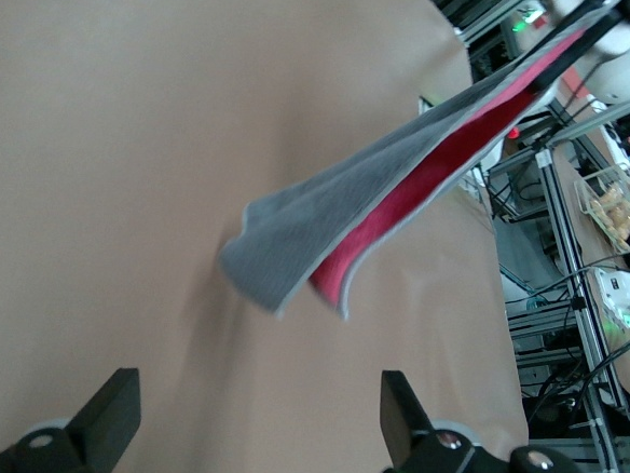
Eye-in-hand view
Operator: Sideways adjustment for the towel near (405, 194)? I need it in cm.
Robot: 8.4 cm to the right
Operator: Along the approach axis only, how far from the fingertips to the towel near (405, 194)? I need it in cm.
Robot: 10.5 cm
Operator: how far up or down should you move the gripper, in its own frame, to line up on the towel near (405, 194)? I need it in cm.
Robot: 6.9 cm up
